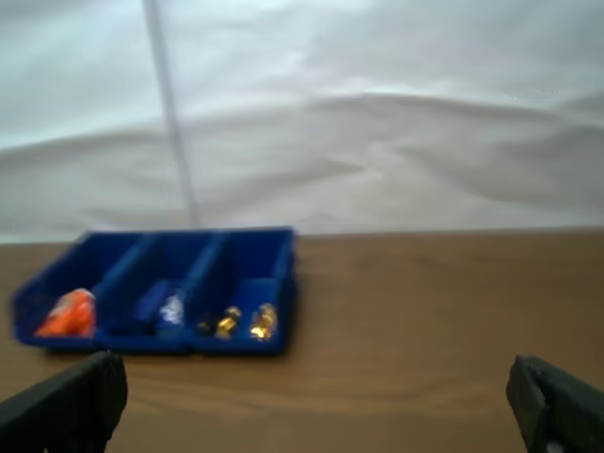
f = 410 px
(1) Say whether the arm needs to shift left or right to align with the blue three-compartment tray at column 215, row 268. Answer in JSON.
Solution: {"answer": "left"}
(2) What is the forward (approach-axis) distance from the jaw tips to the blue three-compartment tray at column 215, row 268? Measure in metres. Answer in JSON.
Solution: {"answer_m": 0.340}
